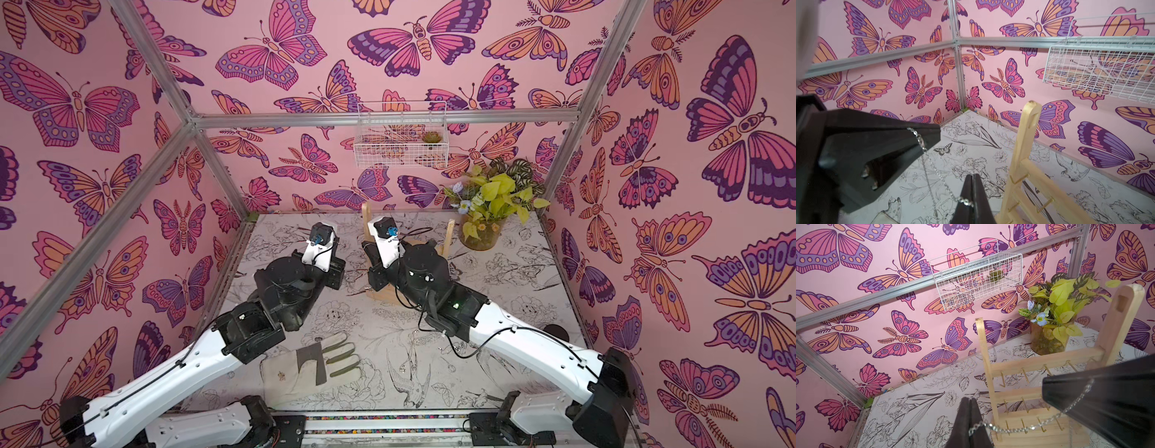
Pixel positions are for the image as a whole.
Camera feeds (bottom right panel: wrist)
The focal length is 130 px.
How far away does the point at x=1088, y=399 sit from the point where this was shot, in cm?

The point at x=1088, y=399 appears at a camera distance of 7.2 centimetres.

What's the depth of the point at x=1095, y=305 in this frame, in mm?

The point at x=1095, y=305 has a depth from the camera of 614 millimetres.

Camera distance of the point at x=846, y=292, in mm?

The camera is separated from the point at x=846, y=292 by 419 millimetres.

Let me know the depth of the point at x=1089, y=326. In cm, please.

Measured from the camera, the point at x=1089, y=326 is 67.6 centimetres away.

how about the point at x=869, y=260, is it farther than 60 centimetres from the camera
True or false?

false

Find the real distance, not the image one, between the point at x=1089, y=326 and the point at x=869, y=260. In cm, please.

A straight line from the point at x=1089, y=326 to the point at x=869, y=260 would be 101.7 centimetres long.

